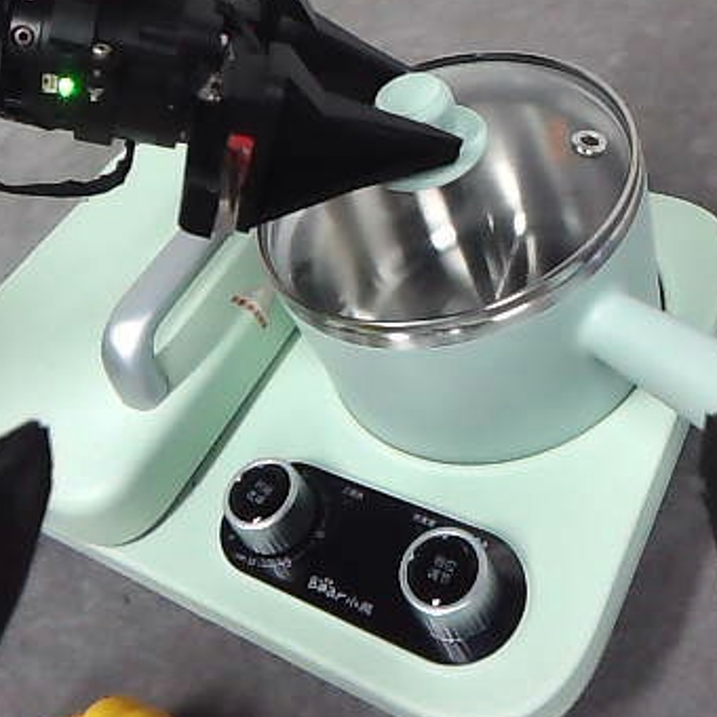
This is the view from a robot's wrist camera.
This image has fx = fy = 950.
(1) So that the arms' paths don't cross, which object should the right-hand arm in the image handle, the lid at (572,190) or the knob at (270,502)?
(1) the lid (2) the knob
Solution: 1
(2) After the wrist spins the camera half a turn around its viewing axis, where would the knob be relative to the lid: left or right?
(1) left (2) right
Solution: 2
